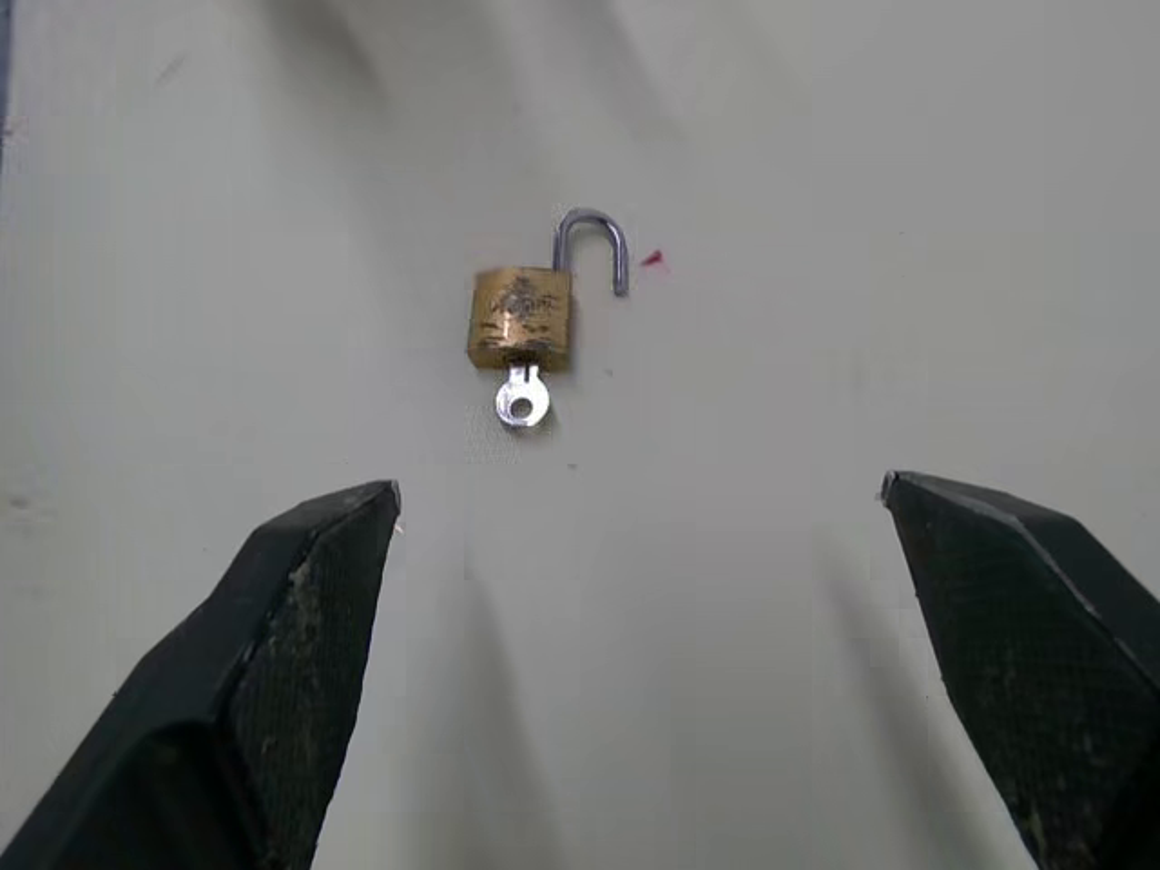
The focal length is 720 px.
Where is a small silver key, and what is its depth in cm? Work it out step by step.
Position in the image: (522, 396)
Endpoints: (495, 396), (550, 396)
Size in pixels = 550 - 495 = 55 px
Real size ≈ 1.2 cm
Distance from the camera = focal length · real size / size in pixels = 720 · 1.2 / 55 = 15.7 cm
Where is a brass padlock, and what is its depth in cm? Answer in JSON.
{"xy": [522, 319], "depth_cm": 16.4}
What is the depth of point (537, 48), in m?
0.21
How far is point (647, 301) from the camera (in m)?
0.18
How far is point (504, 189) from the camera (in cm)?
19.0
